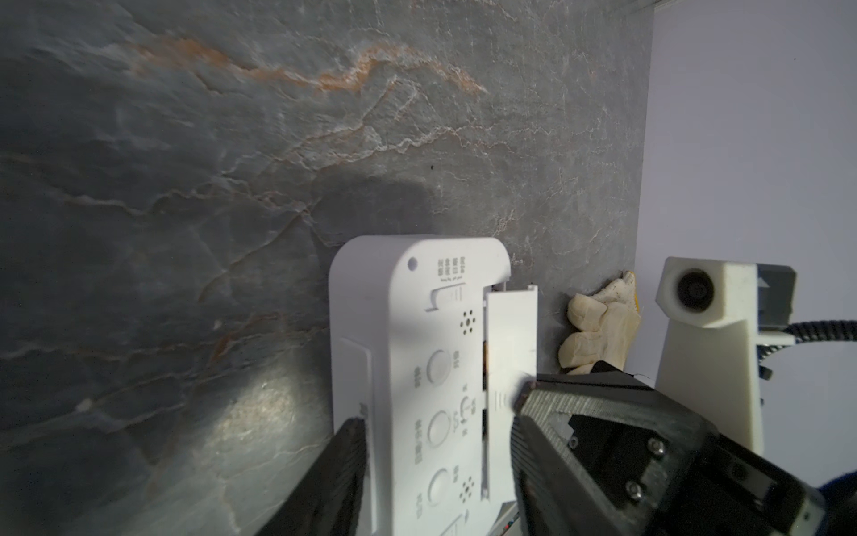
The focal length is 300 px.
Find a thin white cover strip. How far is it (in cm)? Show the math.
Pixel: (509, 333)
Edges: (508, 501), (511, 291)
Apparent size = √((511 - 508)² + (501 - 291)²) = 210 px
Physical size ≈ 9.2 cm
Depth = focal length · physical size / apparent size = 300 · 9.2 / 210 = 13.1 cm
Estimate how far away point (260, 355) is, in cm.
11.1
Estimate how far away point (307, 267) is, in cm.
12.2
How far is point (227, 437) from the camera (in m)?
0.10
